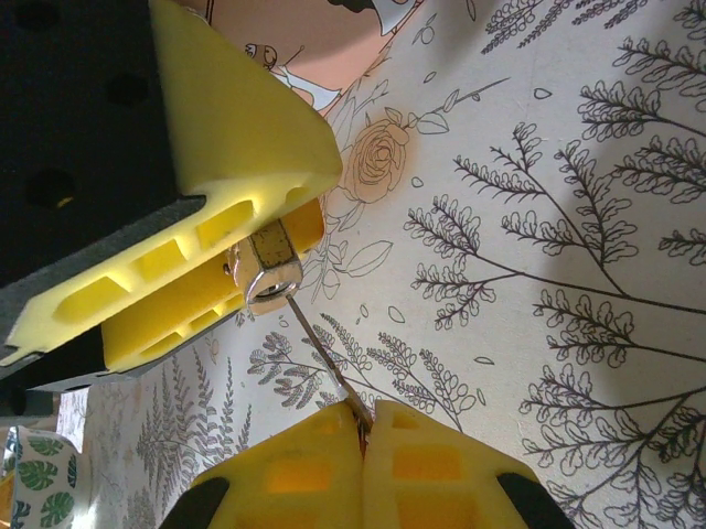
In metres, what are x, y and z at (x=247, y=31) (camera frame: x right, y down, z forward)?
(-0.030, -0.063, 0.116)

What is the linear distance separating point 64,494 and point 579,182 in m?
0.42

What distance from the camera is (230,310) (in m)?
0.11

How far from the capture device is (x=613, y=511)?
74mm

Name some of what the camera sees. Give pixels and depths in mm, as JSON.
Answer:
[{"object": "small brass-gold padlock", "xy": [265, 268], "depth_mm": 80}, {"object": "thin silver key", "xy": [320, 351], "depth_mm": 137}]

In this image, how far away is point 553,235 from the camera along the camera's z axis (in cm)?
8.8

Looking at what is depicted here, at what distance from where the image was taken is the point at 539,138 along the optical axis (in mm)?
93

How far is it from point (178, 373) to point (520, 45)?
225mm

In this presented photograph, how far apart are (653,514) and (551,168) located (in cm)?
6.5

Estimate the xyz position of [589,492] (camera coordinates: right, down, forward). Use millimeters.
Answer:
(42, 42, 77)

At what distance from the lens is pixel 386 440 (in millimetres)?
74

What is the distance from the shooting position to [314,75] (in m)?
0.14

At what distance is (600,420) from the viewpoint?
7.7cm

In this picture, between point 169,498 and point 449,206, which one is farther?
point 169,498

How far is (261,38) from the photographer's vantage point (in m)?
0.12

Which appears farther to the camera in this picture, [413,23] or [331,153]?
[413,23]

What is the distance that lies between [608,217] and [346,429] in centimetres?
6.3

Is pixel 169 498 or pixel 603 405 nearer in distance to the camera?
pixel 603 405
